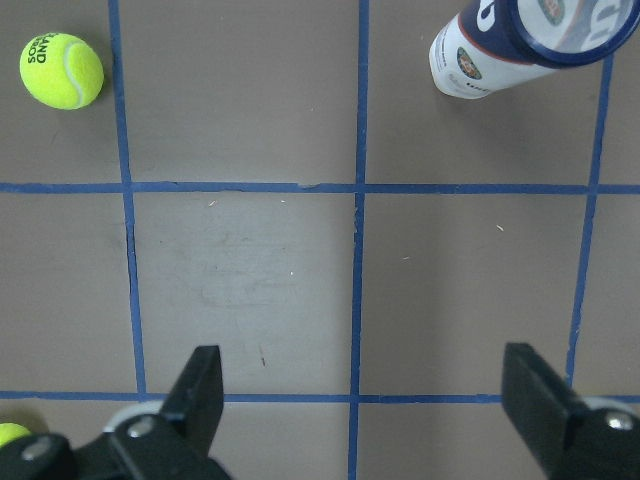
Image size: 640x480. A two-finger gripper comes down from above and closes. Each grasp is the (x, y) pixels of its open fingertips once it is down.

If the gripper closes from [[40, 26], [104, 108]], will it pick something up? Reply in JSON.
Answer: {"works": true}

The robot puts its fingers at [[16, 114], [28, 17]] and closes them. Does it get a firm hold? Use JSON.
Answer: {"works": false, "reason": "slips"}

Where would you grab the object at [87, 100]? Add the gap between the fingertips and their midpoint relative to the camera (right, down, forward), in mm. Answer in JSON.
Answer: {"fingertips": [[59, 119], [73, 23]], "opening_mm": 86, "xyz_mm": [-237, -150, 421]}

